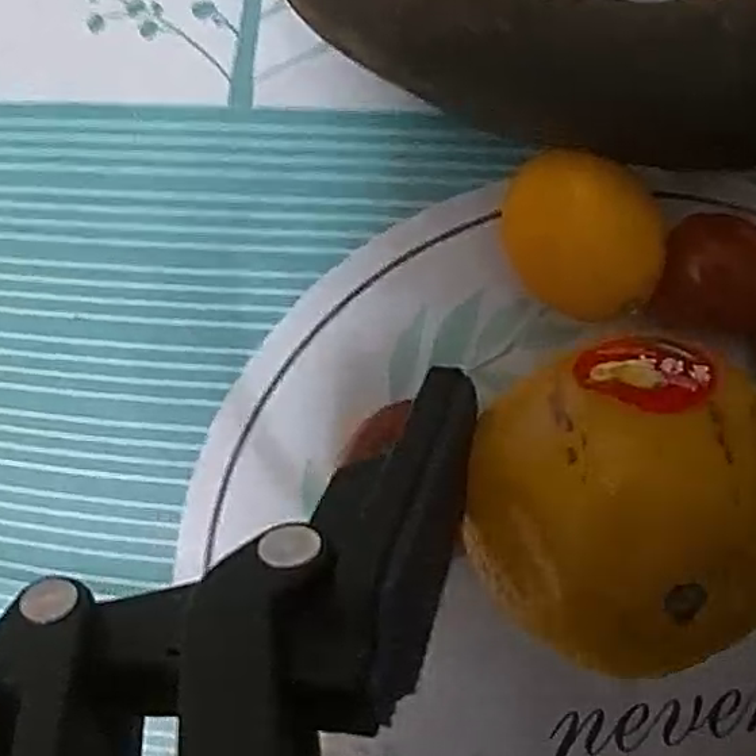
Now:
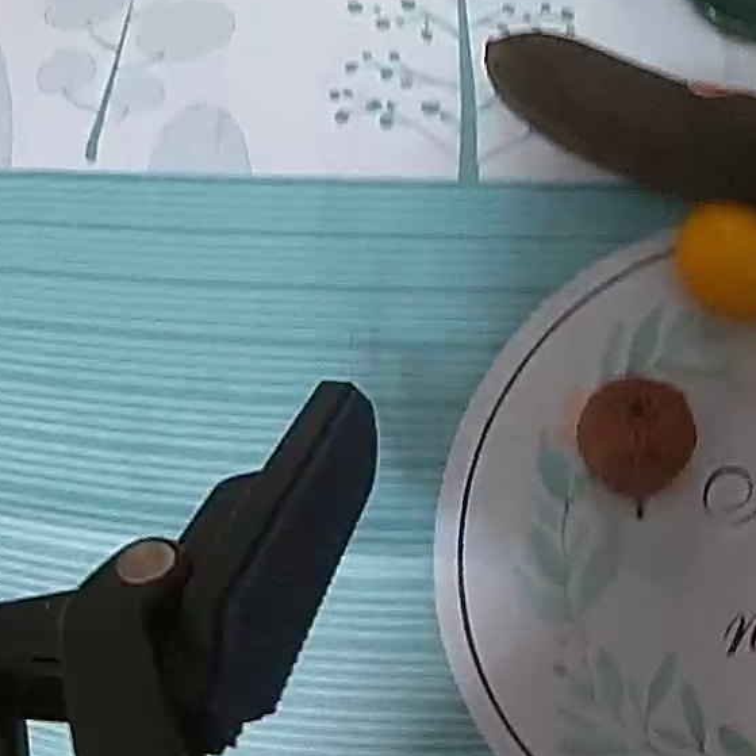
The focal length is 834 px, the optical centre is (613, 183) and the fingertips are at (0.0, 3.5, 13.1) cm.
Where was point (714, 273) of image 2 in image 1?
[551, 249]
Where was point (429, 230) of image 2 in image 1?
[184, 176]
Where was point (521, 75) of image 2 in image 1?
out of view
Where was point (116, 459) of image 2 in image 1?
out of view
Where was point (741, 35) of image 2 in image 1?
out of view
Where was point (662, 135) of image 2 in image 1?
[486, 46]
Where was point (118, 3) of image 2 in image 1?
out of view
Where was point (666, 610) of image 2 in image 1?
[473, 700]
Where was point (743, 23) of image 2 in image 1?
out of view
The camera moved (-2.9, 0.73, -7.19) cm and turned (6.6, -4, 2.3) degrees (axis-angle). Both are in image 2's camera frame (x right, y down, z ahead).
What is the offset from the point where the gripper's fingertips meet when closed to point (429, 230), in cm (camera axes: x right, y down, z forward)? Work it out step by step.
Same point in image 1: (184, 176)
Lens distortion: too large to triangulate
Depth ≈ 24.6 cm
Right of the camera = (x - centre x) · depth / focal length = (429 - 613) · 24.6 / 834 = -5.4 cm
Down from the camera = (y - centre y) · depth / focal length = (230 - 183) · 24.6 / 834 = 1.4 cm
From the fingertips = (right, down, depth) - fingertips = (-5.4, 1.4, 24.6) - (0.0, 3.5, 13.1) = (-5.4, -2.1, 11.5) cm
Between the fingers? no
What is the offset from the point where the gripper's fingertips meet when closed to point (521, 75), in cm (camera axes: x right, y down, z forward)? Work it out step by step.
Same point in image 1: out of view, so can't triangulate
Depth ≈ 25.1 cm
Right of the camera = (x - centre x) · depth / focal length = (521 - 613) · 25.1 / 834 = -2.8 cm
Down from the camera = (y - centre y) · depth / focal length = (75 - 183) · 25.1 / 834 = -3.3 cm
From the fingertips = (right, down, depth) - fingertips = (-2.8, -3.3, 25.1) - (0.0, 3.5, 13.1) = (-2.8, -6.8, 12.0) cm
Between the fingers? no
